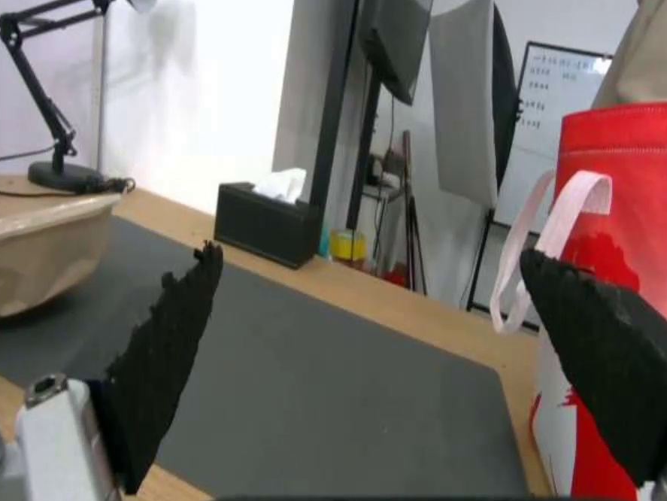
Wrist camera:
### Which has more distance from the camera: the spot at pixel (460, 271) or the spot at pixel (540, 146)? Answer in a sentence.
Of the spot at pixel (540, 146) and the spot at pixel (460, 271), the more remote from the camera is the spot at pixel (460, 271).

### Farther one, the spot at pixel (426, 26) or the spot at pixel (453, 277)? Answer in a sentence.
Comparing how far the spot at pixel (426, 26) and the spot at pixel (453, 277) are from the camera, the farther is the spot at pixel (453, 277).

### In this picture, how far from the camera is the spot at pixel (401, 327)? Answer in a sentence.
The distance between the lens and the spot at pixel (401, 327) is 0.64 m.

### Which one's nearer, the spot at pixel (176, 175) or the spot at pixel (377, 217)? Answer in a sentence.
Between the spot at pixel (377, 217) and the spot at pixel (176, 175), the nearer to the camera turns out to be the spot at pixel (176, 175).

